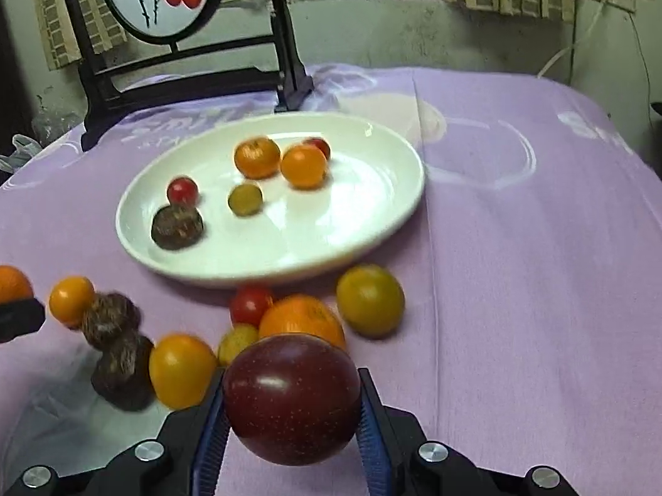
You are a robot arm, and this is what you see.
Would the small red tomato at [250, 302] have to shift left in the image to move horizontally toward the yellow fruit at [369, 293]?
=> No
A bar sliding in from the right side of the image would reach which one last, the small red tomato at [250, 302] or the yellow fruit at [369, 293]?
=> The small red tomato
